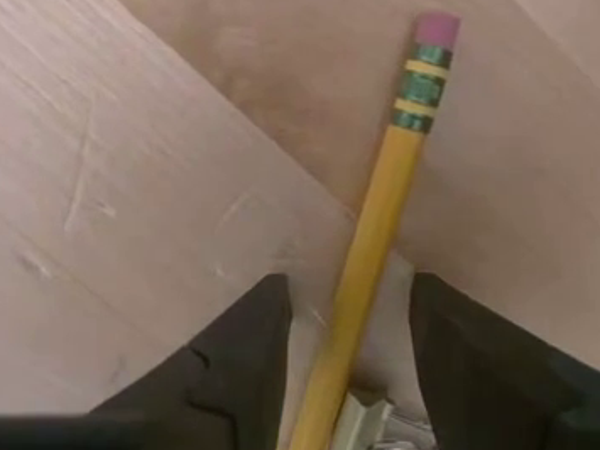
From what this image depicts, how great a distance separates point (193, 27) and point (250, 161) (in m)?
0.02

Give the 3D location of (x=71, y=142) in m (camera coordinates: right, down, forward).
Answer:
(-0.037, -0.013, 0.090)

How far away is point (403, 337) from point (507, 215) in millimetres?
28

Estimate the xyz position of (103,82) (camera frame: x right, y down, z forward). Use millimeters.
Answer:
(-31, -23, 87)

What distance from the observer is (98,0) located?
84mm

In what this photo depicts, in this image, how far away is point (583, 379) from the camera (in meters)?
0.07

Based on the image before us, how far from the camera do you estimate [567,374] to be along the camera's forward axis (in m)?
0.07

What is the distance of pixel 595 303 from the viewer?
98 mm

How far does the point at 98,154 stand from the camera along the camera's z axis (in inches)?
3.57

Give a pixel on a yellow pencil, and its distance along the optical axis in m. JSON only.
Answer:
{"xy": [377, 232], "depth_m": 0.091}

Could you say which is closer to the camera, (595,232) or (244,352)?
(244,352)

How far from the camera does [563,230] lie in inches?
3.72

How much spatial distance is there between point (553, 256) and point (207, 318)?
0.06 m

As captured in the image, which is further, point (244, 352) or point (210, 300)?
point (210, 300)

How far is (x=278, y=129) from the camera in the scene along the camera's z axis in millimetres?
90

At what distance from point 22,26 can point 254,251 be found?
5.1 centimetres

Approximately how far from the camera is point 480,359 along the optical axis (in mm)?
74

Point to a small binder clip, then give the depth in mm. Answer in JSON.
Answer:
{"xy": [360, 427], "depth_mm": 100}
